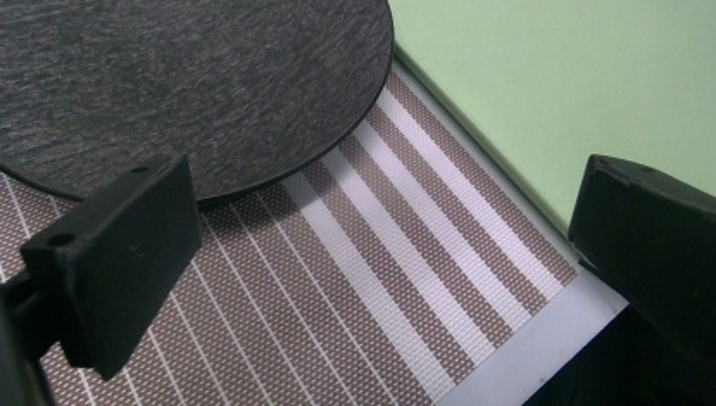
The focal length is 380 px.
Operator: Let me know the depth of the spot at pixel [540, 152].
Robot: The depth is 19.6cm.
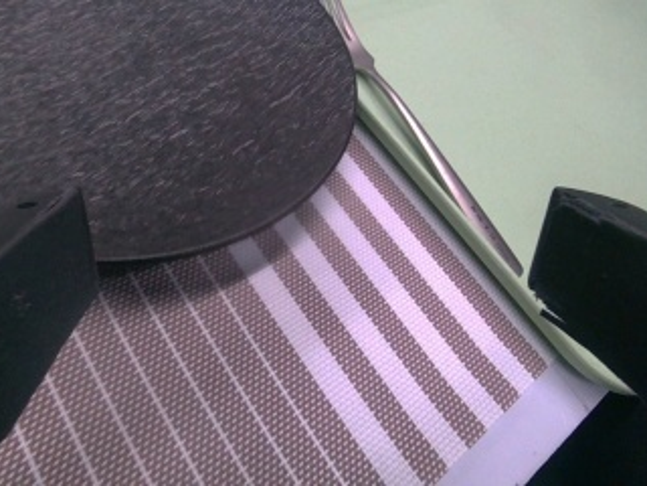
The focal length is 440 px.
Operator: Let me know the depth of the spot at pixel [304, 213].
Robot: The depth is 19.5cm.
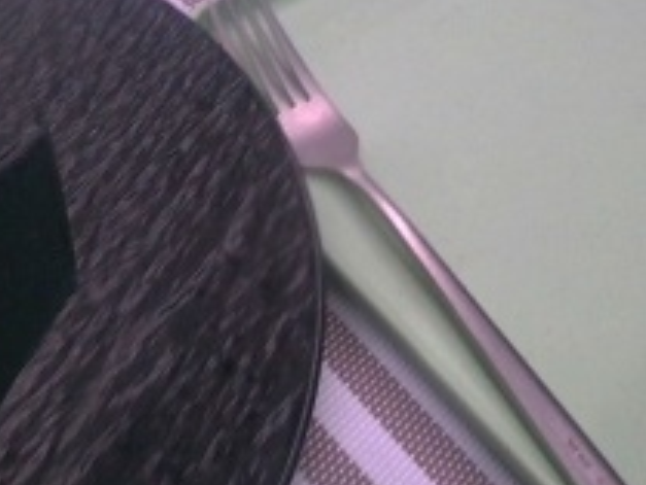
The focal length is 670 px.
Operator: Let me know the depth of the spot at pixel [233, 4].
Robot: The depth is 20.9cm.
